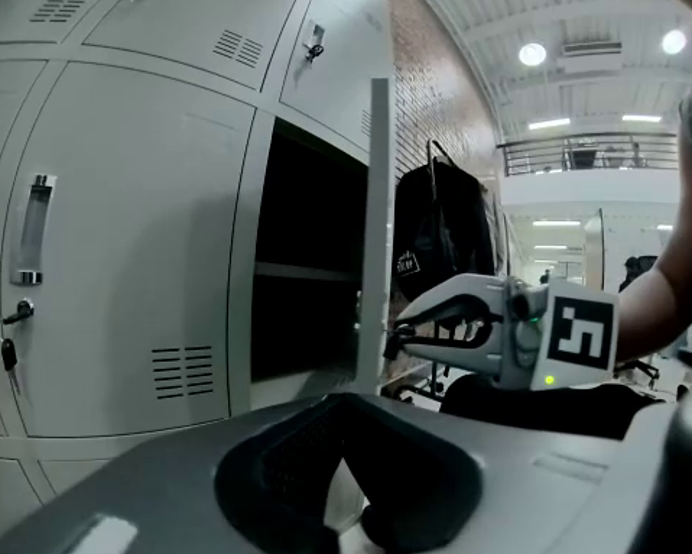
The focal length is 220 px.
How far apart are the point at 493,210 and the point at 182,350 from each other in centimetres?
139.2

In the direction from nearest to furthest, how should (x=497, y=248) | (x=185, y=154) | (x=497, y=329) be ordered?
(x=497, y=329), (x=185, y=154), (x=497, y=248)

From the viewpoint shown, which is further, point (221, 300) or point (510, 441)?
point (221, 300)

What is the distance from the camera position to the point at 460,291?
19.4cm

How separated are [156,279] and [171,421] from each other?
161mm

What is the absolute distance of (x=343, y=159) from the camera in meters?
0.375

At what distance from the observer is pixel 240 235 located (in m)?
0.248

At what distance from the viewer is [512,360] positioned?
15.4 cm

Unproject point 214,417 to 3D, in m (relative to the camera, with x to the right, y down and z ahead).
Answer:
(-0.163, 0.169, 0.214)

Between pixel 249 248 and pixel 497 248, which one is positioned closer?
pixel 249 248

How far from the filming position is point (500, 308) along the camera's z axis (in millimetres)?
172

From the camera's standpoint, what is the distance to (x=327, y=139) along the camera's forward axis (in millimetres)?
329

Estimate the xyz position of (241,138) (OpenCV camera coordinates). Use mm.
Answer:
(-131, -177, 240)

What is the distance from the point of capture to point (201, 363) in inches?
8.40

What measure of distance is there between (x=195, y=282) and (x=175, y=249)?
0.138ft

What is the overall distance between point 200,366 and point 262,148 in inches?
11.07

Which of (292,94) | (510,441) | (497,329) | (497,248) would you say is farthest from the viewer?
(497,248)

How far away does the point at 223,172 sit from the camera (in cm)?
22.9

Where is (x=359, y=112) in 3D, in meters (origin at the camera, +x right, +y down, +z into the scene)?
(0.024, -0.327, 0.379)

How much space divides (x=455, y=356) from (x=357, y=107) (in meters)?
0.462

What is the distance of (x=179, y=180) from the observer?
0.653 ft

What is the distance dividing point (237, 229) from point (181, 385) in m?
0.193

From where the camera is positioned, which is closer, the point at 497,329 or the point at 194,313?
the point at 497,329
